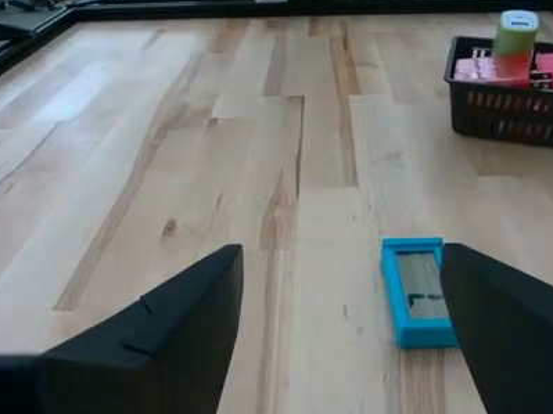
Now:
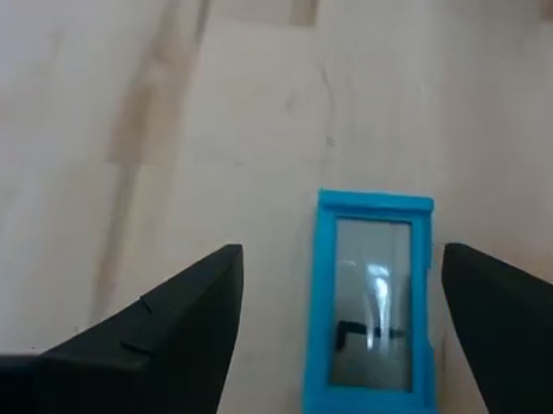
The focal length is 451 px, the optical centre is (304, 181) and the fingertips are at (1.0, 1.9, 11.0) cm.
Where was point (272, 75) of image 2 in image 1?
[341, 207]
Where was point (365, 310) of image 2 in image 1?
[420, 288]
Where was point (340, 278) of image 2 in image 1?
[403, 277]
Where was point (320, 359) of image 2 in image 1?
[402, 310]
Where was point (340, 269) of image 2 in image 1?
[402, 273]
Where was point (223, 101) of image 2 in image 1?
[317, 220]
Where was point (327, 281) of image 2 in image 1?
[397, 279]
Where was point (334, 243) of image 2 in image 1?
[396, 263]
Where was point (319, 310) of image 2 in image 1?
[396, 286]
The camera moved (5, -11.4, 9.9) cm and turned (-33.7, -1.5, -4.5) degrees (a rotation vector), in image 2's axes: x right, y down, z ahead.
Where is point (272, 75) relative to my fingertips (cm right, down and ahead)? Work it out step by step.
In image 1: (341, 207)
Lens distortion: small
Corrected for the turn = (341, 207) rotated by (33.7, 1.5, 4.5) degrees = (369, -79)
Disparity in y = -79 - 75 = -154 px
Pixels from centre = -79 - 181 = -260 px
Depth = (focal length × move down - pixels from centre × move ahead) / disparity = (451 × (-11.4) - (-260) × 9.9) / (-154) = (-5141.4 - (-2574)) / (-154) = -2567.4 / (-154) = 16.7 cm
Right of the camera = (x - centre x) × depth / focal length = (272 - 304) × 16.7 / 451 = -1.2 cm
Down from the camera = (y - centre y) × depth / focal length = (75 - 181) × 16.7 / 451 = -3.9 cm
Offset = (right, down, depth) - fingertips = (-1.2, -3.9, 16.7) - (1.0, 1.9, 11.0) = (-2.2, -5.8, 5.7) cm
Between the fingers? no
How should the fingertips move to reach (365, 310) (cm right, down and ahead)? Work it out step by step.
In image 1: (420, 288)
Lens distortion: small
Corrected for the turn = (420, 288) rotated by (33.7, 1.5, 4.5) degrees = (439, 24)
Disparity in y = 24 - 310 = -286 px
Pixels from centre = 24 - 181 = -157 px
Depth = (focal length × move down - pixels from centre × move ahead) / disparity = (451 × (-11.4) - (-157) × 9.9) / (-286) = (-5141.4 - (-1554.3)) / (-286) = -3587.1 / (-286) = 12.5 cm
Right of the camera = (x - centre x) × depth / focal length = (365 - 304) × 12.5 / 451 = 1.7 cm
Down from the camera = (y - centre y) × depth / focal length = (310 - 181) × 12.5 / 451 = 3.6 cm
Offset = (right, down, depth) - fingertips = (1.7, 3.6, 12.5) - (1.0, 1.9, 11.0) = (0.7, 1.7, 1.5) cm
Between the fingers? no
